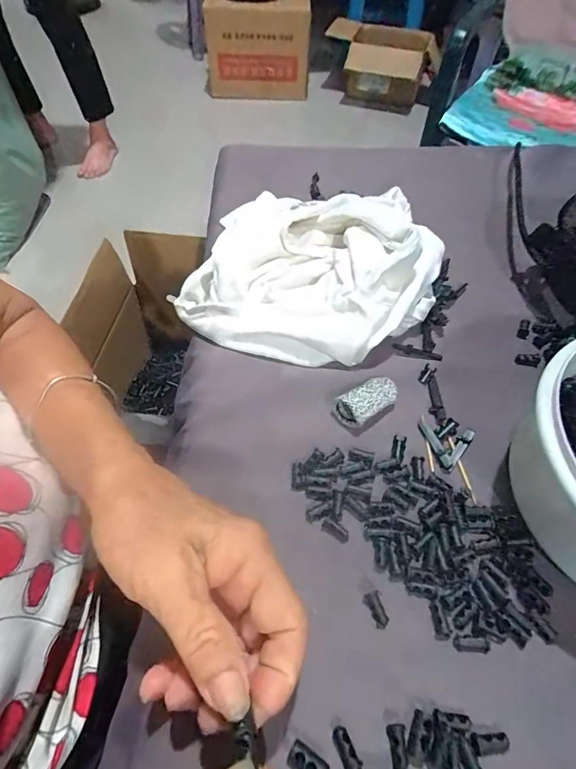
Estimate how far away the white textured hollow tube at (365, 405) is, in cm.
29.3
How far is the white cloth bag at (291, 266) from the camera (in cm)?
34.9
